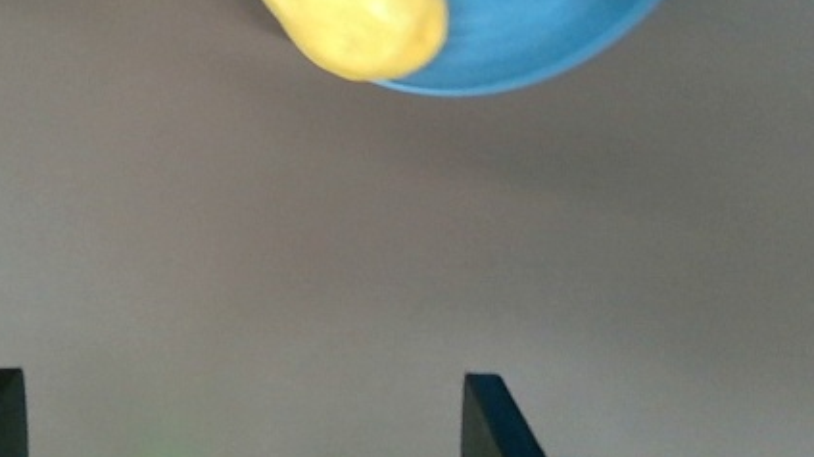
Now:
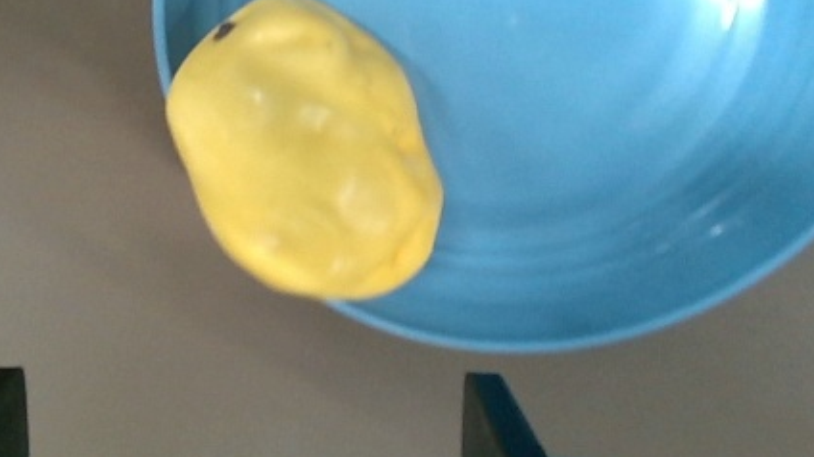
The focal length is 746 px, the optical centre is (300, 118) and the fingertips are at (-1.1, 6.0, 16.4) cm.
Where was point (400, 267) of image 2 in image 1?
[426, 43]
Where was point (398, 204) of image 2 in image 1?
[414, 0]
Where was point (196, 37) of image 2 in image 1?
out of view
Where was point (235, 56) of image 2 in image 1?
out of view
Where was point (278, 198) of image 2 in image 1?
[339, 17]
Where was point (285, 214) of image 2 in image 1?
[344, 26]
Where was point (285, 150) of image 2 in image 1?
out of view
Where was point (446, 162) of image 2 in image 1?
out of view
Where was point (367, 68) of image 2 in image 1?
out of view
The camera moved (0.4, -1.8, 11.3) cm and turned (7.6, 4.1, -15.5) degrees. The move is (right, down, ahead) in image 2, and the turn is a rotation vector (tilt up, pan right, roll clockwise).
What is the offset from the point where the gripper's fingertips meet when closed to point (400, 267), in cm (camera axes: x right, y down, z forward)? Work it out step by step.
Same point in image 1: (426, 43)
Lens distortion: small
Corrected for the turn = (426, 43) rotated by (-7.6, -4.1, 15.5) degrees = (374, 170)
Disparity in y = 170 − 267 = -97 px
Pixels from centre = 170 − 118 = 52 px
Depth = (focal length × move down − pixels from centre × move ahead) / disparity = (746 × (-1.8) − 52 × 11.3) / (-97) = (-1342.8 − 587.6) / (-97) = -1930.4 / (-97) = 19.9 cm
Right of the camera = (x − centre x) × depth / focal length = (400 − 300) × 19.9 / 746 = 2.7 cm
Down from the camera = (y − centre y) × depth / focal length = (267 − 118) × 19.9 / 746 = 4.0 cm
From the fingertips = (right, down, depth) − fingertips = (2.7, 4.0, 19.9) − (-1.1, 6.0, 16.4) = (3.8, -2.0, 3.5) cm
Between the fingers? no
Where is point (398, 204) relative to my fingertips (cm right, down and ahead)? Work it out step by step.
Same point in image 1: (414, 0)
Lens distortion: small
Corrected for the turn = (414, 0) rotated by (-7.6, -4.1, 15.5) degrees = (373, 126)
Disparity in y = 126 − 204 = -78 px
Pixels from centre = 126 − 118 = 8 px
Depth = (focal length × move down − pixels from centre × move ahead) / disparity = (746 × (-1.8) − 8 × 11.3) / (-78) = (-1342.8 − 90.4) / (-78) = -1433.2 / (-78) = 18.4 cm
Right of the camera = (x − centre x) × depth / focal length = (398 − 300) × 18.4 / 746 = 2.4 cm
Down from the camera = (y − centre y) × depth / focal length = (204 − 118) × 18.4 / 746 = 2.1 cm
From the fingertips = (right, down, depth) − fingertips = (2.4, 2.1, 18.4) − (-1.1, 6.0, 16.4) = (3.5, -3.9, 2.0) cm
Between the fingers? no
